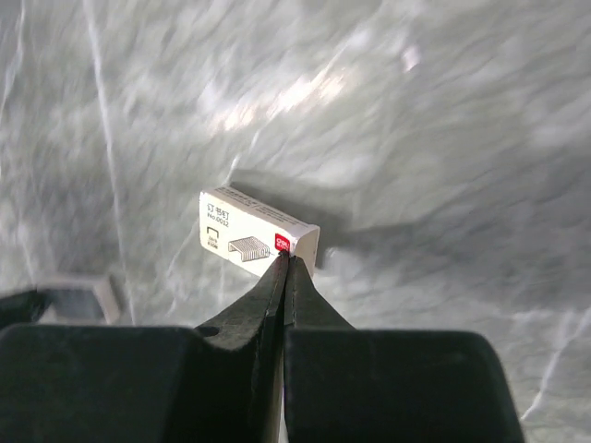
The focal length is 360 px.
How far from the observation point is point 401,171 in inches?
5.54

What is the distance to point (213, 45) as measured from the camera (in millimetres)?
154

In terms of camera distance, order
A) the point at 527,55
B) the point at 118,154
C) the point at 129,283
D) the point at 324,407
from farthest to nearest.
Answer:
1. the point at 129,283
2. the point at 118,154
3. the point at 527,55
4. the point at 324,407

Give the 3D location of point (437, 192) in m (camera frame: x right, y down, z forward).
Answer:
(0.051, -0.010, 0.138)

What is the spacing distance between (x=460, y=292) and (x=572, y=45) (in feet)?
0.30

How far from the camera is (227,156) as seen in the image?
0.559 ft

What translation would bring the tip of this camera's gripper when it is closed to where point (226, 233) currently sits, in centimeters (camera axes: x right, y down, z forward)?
(-2.8, -1.3, 1.2)

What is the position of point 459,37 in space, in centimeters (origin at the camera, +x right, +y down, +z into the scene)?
(5.2, -6.0, 11.9)

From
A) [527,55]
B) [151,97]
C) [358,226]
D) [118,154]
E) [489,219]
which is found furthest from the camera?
[118,154]

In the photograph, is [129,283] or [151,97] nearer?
[151,97]

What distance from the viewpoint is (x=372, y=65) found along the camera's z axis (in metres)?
0.13

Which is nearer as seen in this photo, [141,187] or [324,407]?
[324,407]

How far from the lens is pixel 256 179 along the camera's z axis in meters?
0.17

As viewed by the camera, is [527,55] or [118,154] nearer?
[527,55]

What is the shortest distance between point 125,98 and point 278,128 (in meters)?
0.09

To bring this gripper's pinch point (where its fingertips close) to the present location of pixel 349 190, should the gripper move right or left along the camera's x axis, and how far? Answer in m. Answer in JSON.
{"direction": "right", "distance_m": 0.025}

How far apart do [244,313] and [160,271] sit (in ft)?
0.48

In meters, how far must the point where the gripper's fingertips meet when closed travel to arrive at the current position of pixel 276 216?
0.02

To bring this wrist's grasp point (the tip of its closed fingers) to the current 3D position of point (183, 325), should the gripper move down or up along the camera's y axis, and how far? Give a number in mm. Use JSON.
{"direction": "down", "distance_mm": 47}

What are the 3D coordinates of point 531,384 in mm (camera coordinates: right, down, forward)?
(95, 68, 149)

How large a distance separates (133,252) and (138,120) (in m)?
0.08

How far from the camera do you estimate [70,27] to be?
0.18 m

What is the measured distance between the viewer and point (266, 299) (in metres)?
0.10

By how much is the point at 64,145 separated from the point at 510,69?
0.23 metres

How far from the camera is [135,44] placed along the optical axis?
17.0 centimetres

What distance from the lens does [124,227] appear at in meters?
0.22

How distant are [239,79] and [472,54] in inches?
3.57
